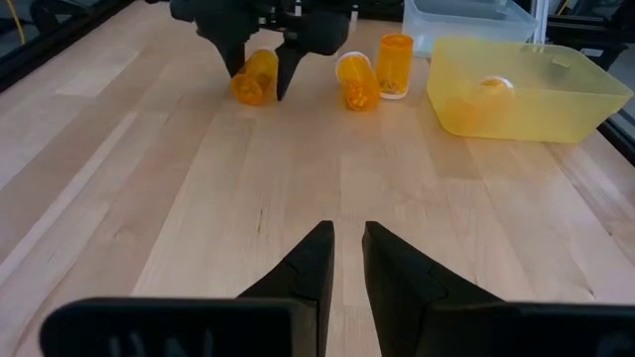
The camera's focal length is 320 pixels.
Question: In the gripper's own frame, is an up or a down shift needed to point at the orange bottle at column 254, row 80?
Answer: up

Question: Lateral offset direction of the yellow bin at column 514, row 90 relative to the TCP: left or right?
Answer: right

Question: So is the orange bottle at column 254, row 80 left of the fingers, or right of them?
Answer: left

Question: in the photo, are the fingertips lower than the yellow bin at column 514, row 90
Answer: yes

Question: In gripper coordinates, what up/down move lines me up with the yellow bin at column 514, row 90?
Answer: 32 mm up

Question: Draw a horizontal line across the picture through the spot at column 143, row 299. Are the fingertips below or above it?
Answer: above

